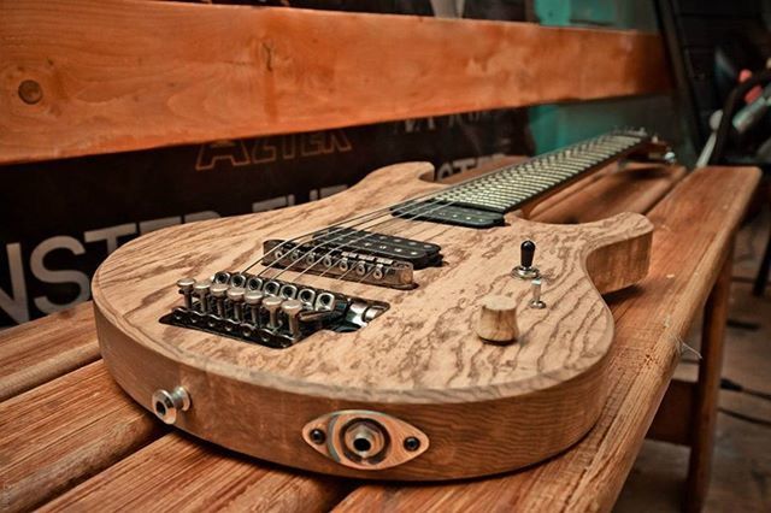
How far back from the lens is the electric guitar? 0.577 m
